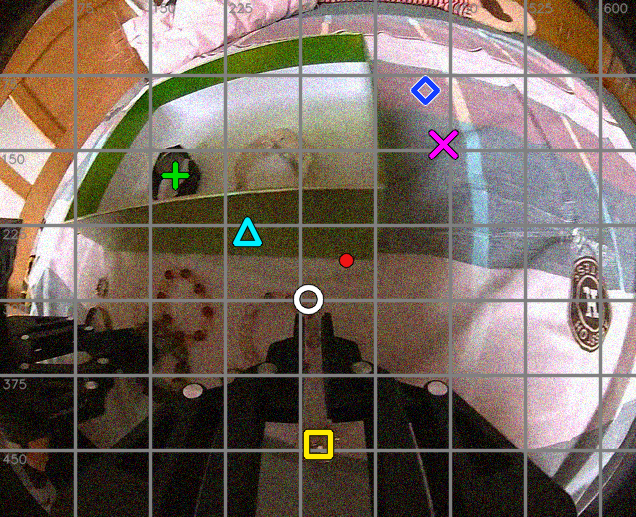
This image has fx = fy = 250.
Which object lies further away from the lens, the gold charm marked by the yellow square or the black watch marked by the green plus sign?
black watch
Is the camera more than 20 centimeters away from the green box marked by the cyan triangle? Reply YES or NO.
NO
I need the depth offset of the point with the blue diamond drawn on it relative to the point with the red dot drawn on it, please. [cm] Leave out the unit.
5.3
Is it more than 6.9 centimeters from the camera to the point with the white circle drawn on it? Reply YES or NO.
YES
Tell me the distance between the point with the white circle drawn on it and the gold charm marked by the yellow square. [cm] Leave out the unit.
8.8
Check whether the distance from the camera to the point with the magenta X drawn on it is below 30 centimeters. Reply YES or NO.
YES
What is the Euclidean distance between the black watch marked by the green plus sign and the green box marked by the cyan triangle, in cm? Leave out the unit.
16.1
